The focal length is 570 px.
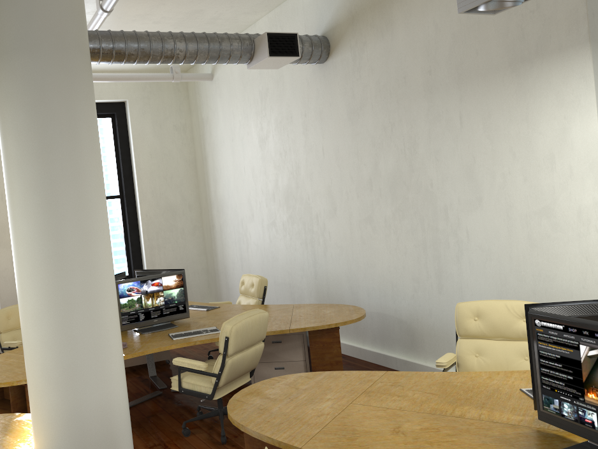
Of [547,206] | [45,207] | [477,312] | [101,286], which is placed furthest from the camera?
[547,206]

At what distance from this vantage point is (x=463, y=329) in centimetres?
451

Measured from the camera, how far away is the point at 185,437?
15.4 ft

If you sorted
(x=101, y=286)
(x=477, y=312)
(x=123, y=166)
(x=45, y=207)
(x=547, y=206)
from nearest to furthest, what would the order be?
(x=45, y=207) → (x=101, y=286) → (x=477, y=312) → (x=547, y=206) → (x=123, y=166)

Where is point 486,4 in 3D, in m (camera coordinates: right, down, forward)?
(1.03, -1.24, 3.46)

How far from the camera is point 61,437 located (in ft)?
8.65

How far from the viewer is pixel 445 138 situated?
5493 millimetres

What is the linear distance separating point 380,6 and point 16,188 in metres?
4.49

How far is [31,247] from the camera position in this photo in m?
2.60

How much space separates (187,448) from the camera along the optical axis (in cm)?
448

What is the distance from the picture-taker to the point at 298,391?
11.5 feet

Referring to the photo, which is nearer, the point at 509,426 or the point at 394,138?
the point at 509,426

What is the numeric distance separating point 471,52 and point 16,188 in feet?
13.2

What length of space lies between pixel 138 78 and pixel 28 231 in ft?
21.1

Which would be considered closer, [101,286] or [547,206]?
[101,286]

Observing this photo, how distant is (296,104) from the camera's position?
24.1 ft

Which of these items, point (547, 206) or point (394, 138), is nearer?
point (547, 206)

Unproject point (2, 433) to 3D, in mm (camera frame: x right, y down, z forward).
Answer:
(-1689, 1209, 2999)

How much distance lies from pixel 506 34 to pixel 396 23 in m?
1.23

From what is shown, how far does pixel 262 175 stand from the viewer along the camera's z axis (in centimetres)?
823

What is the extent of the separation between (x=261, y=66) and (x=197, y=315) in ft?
9.34

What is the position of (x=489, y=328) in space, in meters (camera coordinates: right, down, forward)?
(1.34, 0.75, 4.43)

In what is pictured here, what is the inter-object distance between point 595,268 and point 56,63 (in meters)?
3.95
